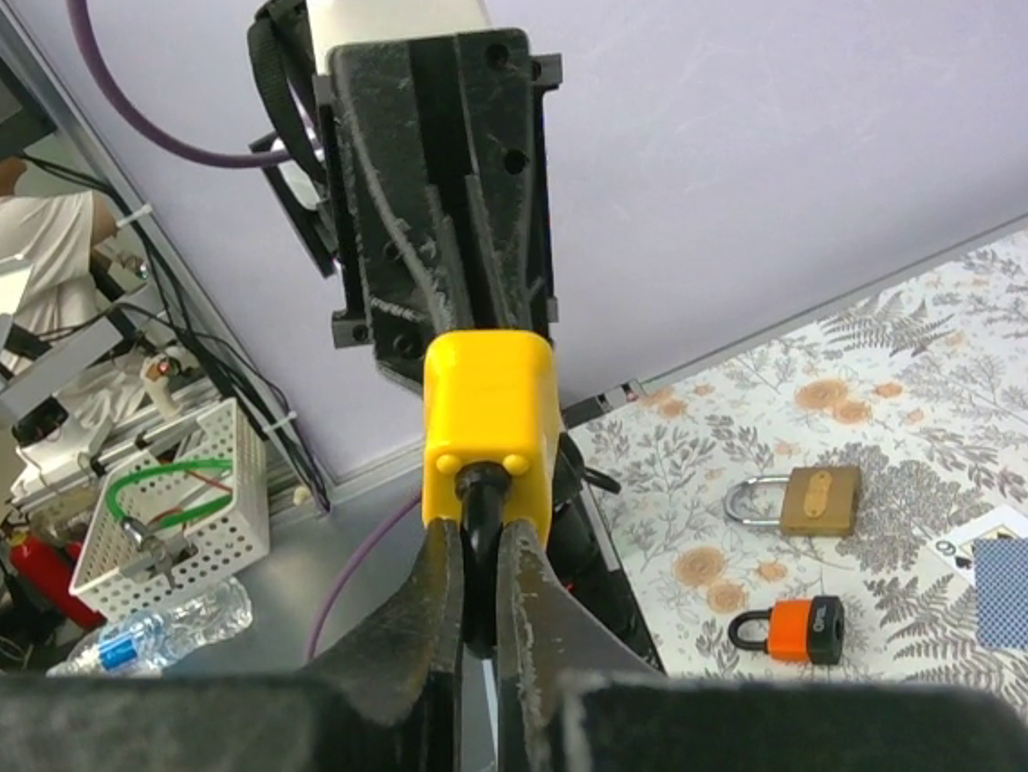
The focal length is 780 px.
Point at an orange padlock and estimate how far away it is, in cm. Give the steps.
Location: (807, 621)
Edge pixels: (729, 630), (843, 630)
Size in pixels = 843 − 729 = 114 px
Physical size ≈ 7.6 cm
Depth = focal length × physical size ÷ size in pixels = 780 × 7.6 ÷ 114 = 52.0 cm
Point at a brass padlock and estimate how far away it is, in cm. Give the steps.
Location: (821, 493)
Edge pixels: (725, 501), (857, 501)
Size in pixels = 857 − 725 = 132 px
Physical size ≈ 10.4 cm
Depth = focal length × physical size ÷ size in pixels = 780 × 10.4 ÷ 132 = 61.5 cm
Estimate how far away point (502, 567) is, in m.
0.115
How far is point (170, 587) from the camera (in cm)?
82.7
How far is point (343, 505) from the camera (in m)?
0.903
